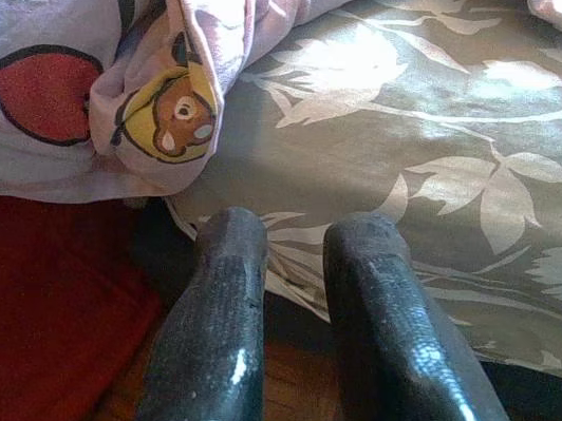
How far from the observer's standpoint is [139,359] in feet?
1.898

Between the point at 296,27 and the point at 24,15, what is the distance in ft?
0.480

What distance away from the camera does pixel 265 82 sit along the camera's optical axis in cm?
25.0

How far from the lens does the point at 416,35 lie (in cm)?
26.8

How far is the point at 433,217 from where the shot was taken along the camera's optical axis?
25.6 cm

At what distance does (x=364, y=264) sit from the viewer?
72mm

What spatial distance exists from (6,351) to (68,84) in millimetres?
286

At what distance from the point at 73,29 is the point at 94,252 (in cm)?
31.3

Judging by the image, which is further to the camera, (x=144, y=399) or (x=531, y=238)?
(x=531, y=238)

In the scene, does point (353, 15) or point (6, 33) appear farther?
point (353, 15)

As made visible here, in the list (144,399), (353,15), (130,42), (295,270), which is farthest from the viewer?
(295,270)

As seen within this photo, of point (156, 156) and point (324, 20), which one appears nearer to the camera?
point (156, 156)

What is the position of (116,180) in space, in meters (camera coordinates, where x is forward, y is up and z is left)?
(0.308, 0.022, 0.121)

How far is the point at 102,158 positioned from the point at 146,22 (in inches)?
3.76

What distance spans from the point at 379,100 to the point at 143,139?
13.6cm

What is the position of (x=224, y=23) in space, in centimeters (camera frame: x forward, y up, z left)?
(19.7, 8.7, 2.6)

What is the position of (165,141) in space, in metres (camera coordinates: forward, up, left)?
(0.213, 0.034, 0.058)

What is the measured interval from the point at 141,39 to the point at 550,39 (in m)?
0.245

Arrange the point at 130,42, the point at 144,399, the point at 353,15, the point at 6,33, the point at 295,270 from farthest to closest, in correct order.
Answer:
the point at 295,270
the point at 353,15
the point at 130,42
the point at 6,33
the point at 144,399

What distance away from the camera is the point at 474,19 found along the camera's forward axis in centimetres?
27.8

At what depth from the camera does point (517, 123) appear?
9.74 inches

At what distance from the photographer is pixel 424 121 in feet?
0.821

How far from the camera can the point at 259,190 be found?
0.897 feet
